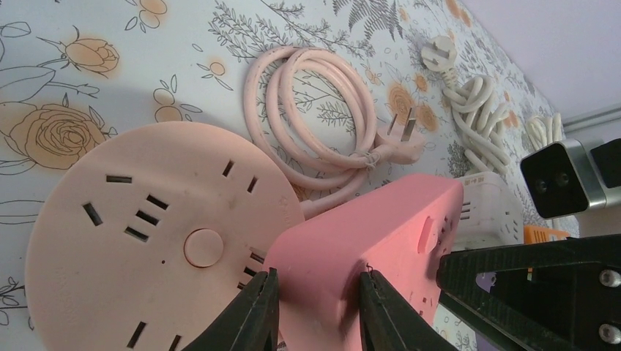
**What's the distance from my viewpoint to pixel 574,306?
Options: 13.5 cm | 29.0 cm**
13.5 cm

**hey which is further back, pixel 259,43 or pixel 484,63
Options: pixel 259,43 | pixel 484,63**
pixel 484,63

**the depth at pixel 242,106?
Options: 18.0 cm | 9.2 cm**
18.0 cm

**Find the real distance, not the image one, between pixel 574,306 and pixel 259,43.
Options: 21.2 cm | 41.8 cm**
21.2 cm

